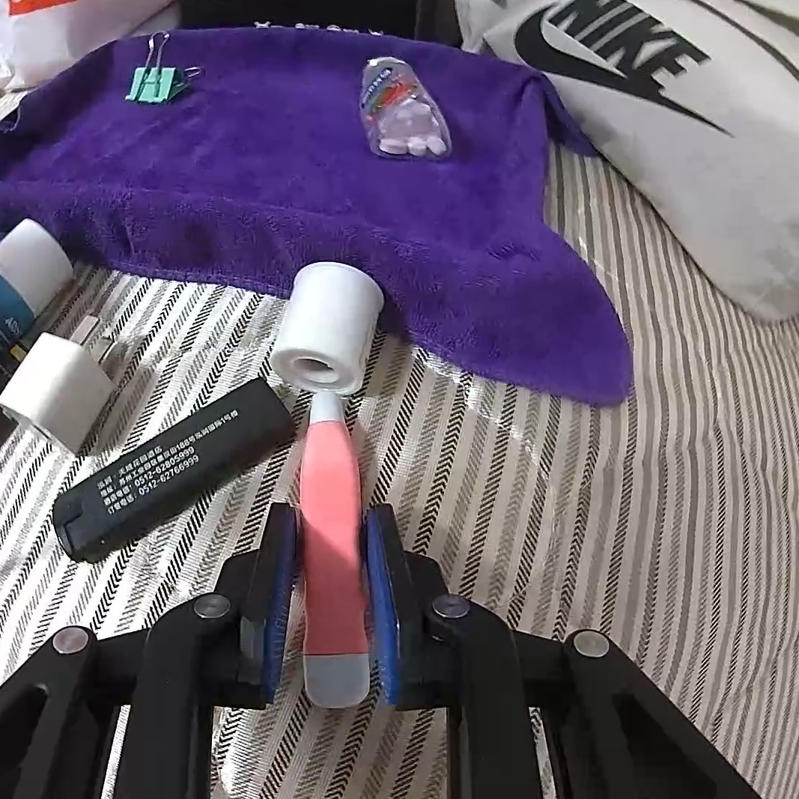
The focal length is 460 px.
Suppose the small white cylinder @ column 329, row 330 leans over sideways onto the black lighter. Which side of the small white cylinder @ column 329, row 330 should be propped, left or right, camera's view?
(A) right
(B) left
B
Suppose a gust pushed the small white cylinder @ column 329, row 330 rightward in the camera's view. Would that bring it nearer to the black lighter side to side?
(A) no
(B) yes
A
